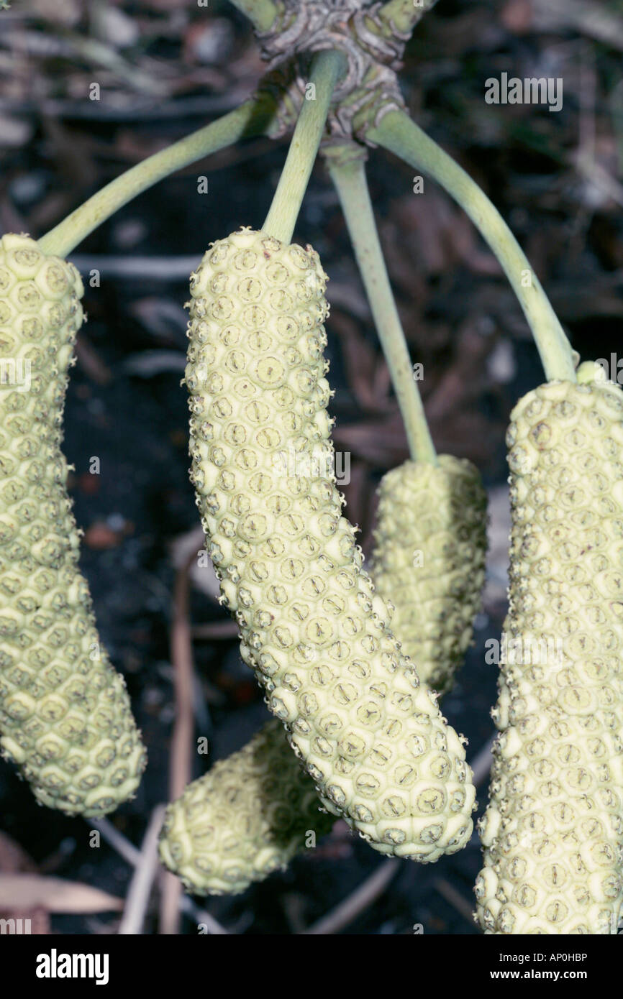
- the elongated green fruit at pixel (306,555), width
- 2.4 centimetres
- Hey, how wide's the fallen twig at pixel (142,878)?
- 0.6 centimetres
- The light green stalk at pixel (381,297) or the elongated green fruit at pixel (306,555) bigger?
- the elongated green fruit
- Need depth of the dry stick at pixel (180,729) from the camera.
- 44.5 centimetres
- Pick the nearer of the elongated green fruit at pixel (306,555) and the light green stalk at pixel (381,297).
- the elongated green fruit
